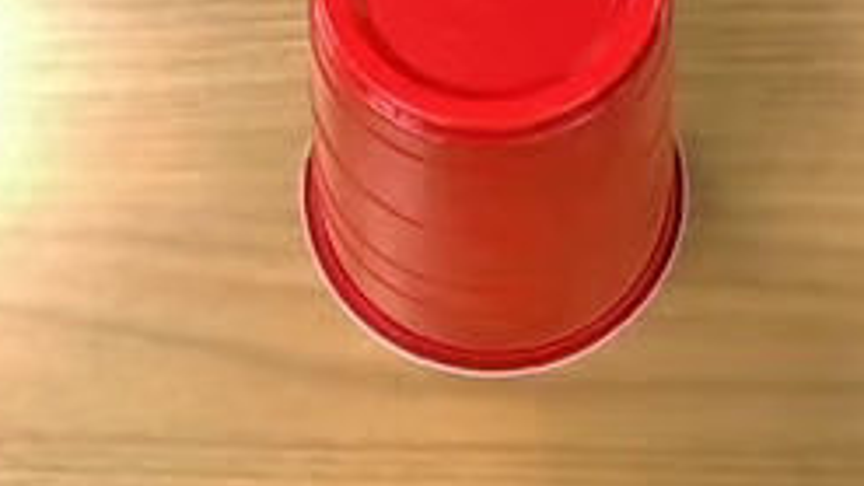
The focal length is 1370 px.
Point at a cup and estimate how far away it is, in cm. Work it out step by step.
Position in the image: (498, 180)
Edges: (313, 90), (673, 90)
Apparent size = 673 - 313 = 360 px
Actual size ~ 6.7 cm
Depth = focal length * actual size / apparent size = 1370 * 6.7 / 360 = 25.5 cm
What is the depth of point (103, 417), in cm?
33.8
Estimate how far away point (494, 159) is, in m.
0.24
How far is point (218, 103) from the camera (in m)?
0.35
